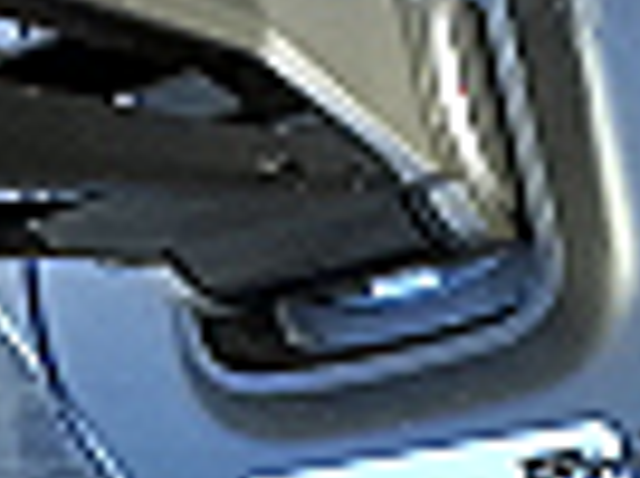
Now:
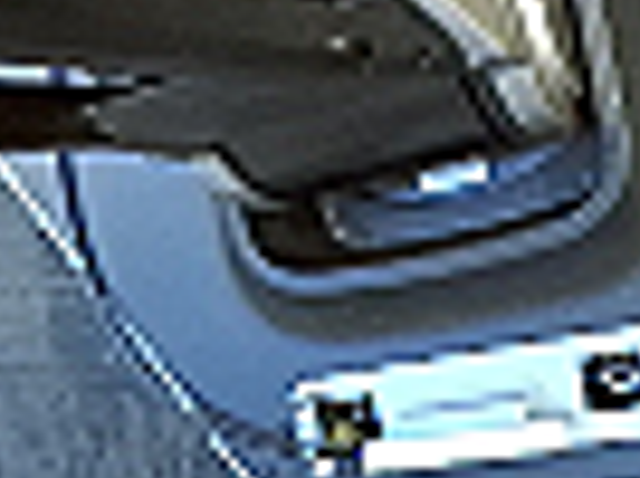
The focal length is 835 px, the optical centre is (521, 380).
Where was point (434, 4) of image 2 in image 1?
[366, 129]
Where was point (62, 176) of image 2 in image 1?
[25, 281]
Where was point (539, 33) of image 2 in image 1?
[473, 154]
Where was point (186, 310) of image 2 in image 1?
[141, 412]
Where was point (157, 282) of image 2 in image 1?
[115, 384]
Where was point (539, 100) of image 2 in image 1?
[473, 213]
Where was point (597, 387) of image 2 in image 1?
out of view
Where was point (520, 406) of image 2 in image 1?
out of view
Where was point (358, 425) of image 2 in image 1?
out of view
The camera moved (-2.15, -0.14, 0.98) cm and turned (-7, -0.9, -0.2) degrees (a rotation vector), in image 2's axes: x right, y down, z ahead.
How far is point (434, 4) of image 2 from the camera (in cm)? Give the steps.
Match in image 1: (366, 129)
Lens distortion: small
Without the rotation = (366, 129) rotated by (7, 0.9, 0.2) degrees = (374, 13)
Parallax in x = 374 - 434 = -60 px
Pixels from centre = 374 - 521 = -147 px
Depth = (focal length × move right - pixels from centre × move ahead) / parallax = (835 × (-2.15) - (-147) × 0.98) / (-60) = (-1795.25 - (-144.06)) / (-60) = -1651.19 / (-60) = 27.5 cm
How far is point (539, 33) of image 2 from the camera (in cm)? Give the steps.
Match in image 1: (473, 154)
Lens distortion: small
Without the rotation = (473, 154) rotated by (7, 0.9, 0.2) degrees = (485, 40)
Parallax in x = 485 - 539 = -54 px
Pixels from centre = 485 - 521 = -36 px
Depth = (focal length × move right - pixels from centre × move ahead) / parallax = (835 × (-2.15) - (-36) × 0.98) / (-54) = (-1795.25 - (-35.28)) / (-54) = -1759.97 / (-54) = 32.6 cm
